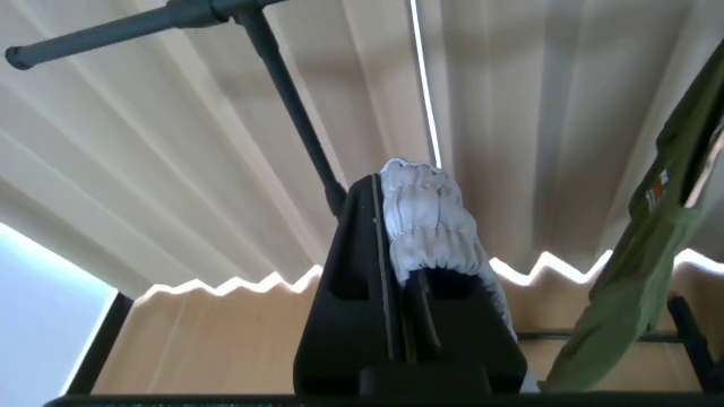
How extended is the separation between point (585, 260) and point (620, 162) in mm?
436

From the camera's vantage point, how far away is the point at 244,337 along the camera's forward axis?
1398 mm

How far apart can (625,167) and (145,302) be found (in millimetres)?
1808

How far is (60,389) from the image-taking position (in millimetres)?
1337

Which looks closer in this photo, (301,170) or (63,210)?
(301,170)

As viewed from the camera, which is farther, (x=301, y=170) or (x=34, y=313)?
(x=34, y=313)

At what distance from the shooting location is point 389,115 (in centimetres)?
67.5

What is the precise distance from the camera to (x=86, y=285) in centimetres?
147.4

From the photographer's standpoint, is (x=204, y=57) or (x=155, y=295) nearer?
(x=204, y=57)

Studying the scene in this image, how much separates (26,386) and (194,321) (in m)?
0.532

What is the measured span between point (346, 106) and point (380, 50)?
13.0cm

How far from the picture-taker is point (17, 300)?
4.041 feet

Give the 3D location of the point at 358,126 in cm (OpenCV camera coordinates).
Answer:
(0.2, -14.6, 70.6)

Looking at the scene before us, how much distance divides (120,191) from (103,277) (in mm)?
768

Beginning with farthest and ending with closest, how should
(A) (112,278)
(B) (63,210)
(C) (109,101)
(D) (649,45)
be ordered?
1. (A) (112,278)
2. (B) (63,210)
3. (C) (109,101)
4. (D) (649,45)

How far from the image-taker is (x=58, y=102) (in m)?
0.758

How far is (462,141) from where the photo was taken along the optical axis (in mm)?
716

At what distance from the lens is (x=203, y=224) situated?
1088mm

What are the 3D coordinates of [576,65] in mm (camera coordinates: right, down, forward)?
(345, -216, 576)

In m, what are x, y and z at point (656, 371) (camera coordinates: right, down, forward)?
(0.783, 0.442, 0.951)

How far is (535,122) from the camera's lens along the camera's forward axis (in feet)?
2.188

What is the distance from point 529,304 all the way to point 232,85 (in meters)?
1.021

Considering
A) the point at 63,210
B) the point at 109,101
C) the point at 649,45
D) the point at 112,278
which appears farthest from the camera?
the point at 112,278
